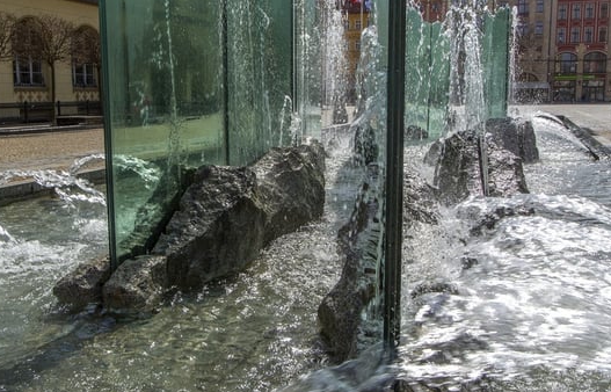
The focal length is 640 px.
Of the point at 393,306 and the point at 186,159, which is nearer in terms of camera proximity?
the point at 393,306

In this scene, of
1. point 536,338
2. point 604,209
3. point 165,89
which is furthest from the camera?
point 604,209

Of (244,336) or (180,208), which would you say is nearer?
(244,336)

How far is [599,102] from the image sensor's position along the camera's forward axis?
210 feet

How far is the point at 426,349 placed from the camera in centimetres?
267

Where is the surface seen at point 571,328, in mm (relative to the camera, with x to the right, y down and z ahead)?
(1248, 623, 3066)

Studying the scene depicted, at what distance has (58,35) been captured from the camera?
20.3 m

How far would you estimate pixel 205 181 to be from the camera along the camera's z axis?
15.8 feet

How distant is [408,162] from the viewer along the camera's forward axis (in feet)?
33.2

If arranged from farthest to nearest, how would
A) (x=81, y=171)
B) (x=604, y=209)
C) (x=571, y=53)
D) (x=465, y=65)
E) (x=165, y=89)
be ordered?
1. (x=571, y=53)
2. (x=465, y=65)
3. (x=81, y=171)
4. (x=604, y=209)
5. (x=165, y=89)

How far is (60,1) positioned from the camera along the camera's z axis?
2467 centimetres

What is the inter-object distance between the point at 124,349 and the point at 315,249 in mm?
2268

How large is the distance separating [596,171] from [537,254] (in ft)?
20.7

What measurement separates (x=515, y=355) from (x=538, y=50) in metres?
76.6

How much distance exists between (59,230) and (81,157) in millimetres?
5682

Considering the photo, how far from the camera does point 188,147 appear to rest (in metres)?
5.09

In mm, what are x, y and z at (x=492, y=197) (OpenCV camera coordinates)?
(1907, 15, 6614)

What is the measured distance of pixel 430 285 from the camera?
3620 mm

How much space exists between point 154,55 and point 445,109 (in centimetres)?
1201

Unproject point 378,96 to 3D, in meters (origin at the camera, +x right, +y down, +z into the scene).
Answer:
(0.36, -0.49, 3.14)

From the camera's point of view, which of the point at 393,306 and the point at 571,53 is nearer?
the point at 393,306

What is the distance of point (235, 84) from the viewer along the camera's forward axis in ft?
19.8

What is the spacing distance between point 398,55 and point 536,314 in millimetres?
1707
